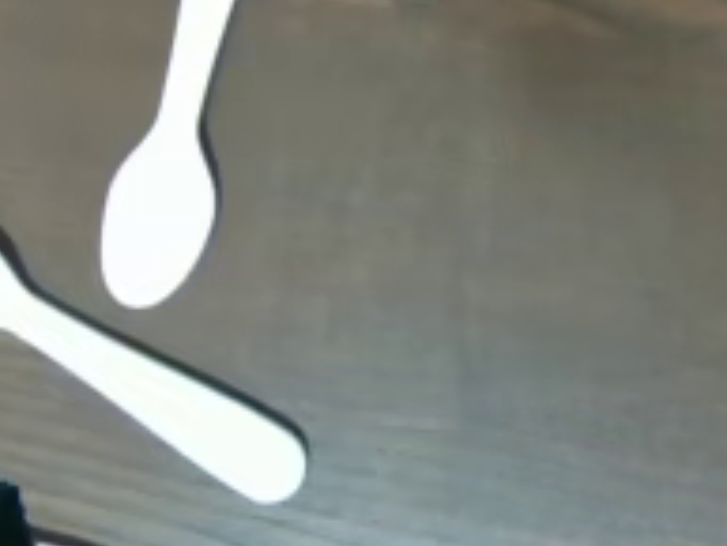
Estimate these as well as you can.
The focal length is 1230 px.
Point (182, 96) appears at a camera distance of 40.2 cm.
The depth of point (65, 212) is 40.5 cm.
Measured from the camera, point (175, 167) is 40.0 cm away.
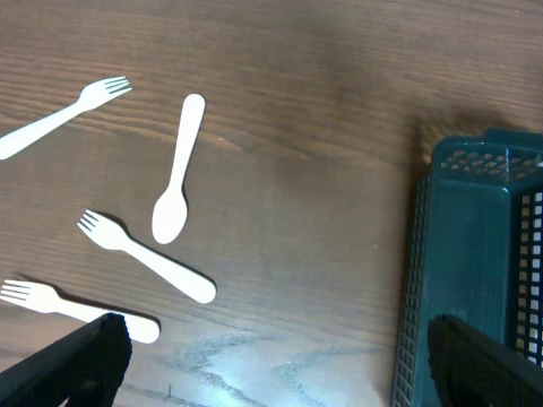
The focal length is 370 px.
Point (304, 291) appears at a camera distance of 36.7 cm.
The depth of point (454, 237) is 37.1 cm.
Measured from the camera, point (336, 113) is 39.3 cm away.
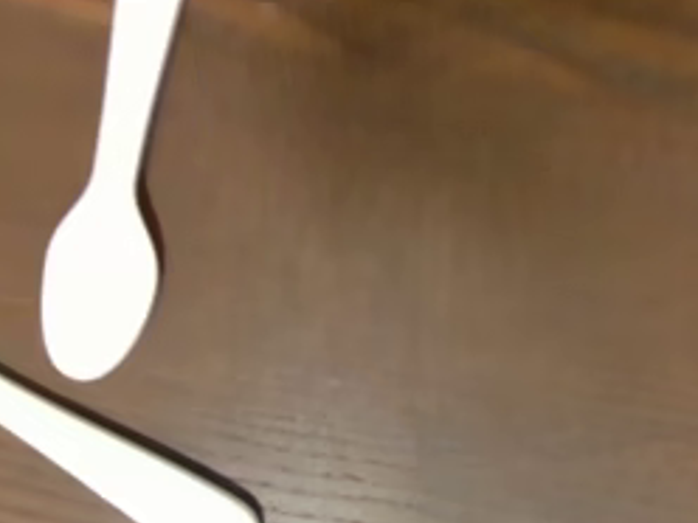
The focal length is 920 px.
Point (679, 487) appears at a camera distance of 26.9 cm.
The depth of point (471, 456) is 27.4 cm.
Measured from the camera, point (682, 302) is 27.1 cm away.
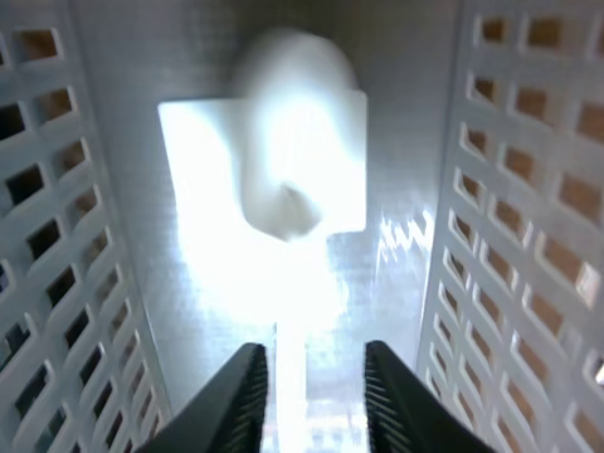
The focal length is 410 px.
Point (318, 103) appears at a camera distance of 11.5 cm.
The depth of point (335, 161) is 12.3 cm.
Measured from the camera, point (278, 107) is 11.5 cm away.
